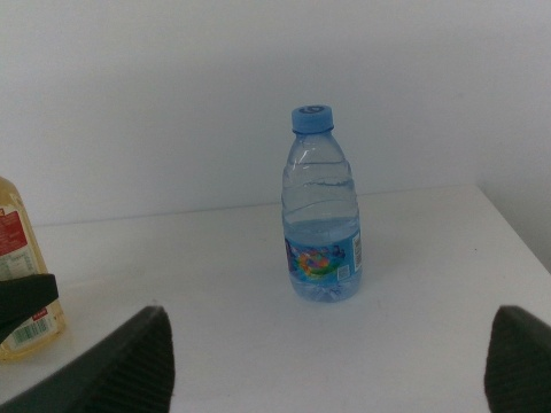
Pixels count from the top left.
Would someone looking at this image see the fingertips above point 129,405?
yes
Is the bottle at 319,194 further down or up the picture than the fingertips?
up
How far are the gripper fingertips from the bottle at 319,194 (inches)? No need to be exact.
about 11 inches
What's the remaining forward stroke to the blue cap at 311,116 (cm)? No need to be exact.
about 29 centimeters
